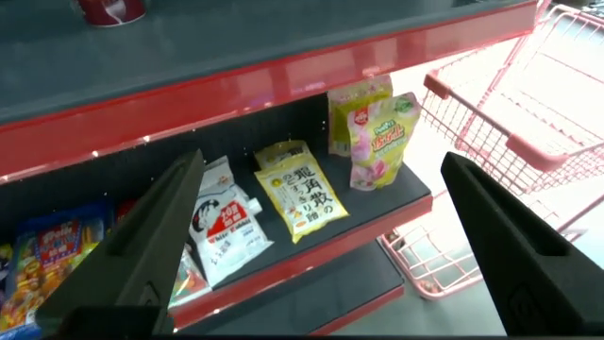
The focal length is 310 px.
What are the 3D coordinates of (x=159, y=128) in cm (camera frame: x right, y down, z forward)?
(-12.2, -4.2, 26.8)

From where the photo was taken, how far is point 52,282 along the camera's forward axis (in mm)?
525

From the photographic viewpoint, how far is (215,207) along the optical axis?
606 millimetres

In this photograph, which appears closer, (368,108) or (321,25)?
(321,25)

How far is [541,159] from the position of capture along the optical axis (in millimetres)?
493

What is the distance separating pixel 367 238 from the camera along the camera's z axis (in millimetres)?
668

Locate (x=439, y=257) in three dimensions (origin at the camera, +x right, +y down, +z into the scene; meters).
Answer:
(0.519, 0.300, 1.149)

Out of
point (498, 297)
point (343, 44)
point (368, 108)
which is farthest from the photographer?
point (368, 108)

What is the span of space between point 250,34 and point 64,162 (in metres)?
0.201

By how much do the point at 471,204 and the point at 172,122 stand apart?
0.244 meters

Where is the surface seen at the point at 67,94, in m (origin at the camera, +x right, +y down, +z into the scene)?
(-0.187, -0.066, 0.248)

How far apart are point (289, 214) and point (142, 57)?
1.329 feet

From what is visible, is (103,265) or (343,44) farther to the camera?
(343,44)

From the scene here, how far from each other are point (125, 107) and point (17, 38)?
188 millimetres

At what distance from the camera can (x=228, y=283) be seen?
1.826 ft

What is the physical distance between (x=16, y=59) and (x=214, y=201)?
0.373m

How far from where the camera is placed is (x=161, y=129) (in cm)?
27.0

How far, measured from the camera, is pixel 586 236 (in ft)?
4.198

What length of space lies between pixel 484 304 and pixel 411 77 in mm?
825

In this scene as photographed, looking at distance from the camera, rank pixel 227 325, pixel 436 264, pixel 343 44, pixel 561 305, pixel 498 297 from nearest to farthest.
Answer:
pixel 561 305 → pixel 498 297 → pixel 343 44 → pixel 227 325 → pixel 436 264

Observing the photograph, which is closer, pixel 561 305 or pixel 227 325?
pixel 561 305

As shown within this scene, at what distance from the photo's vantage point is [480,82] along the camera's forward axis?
78.0 cm

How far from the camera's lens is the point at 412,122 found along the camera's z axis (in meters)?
0.635
